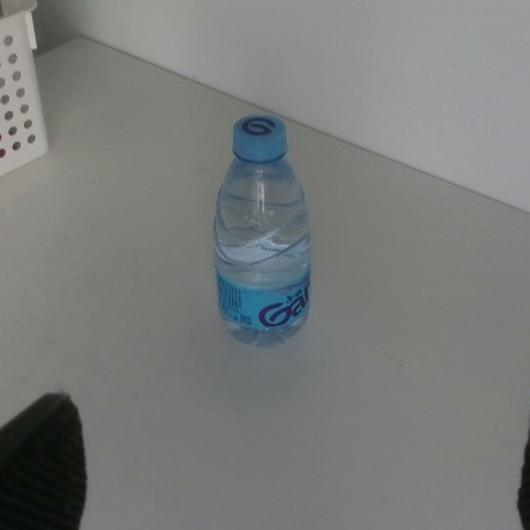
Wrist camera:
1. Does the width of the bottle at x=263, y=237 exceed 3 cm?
Yes
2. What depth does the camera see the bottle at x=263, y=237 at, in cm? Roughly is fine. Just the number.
44
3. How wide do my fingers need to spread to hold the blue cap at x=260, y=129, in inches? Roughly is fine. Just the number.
1
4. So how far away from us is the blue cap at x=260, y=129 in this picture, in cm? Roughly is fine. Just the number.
43
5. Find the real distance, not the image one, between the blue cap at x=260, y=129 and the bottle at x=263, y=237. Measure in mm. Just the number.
64
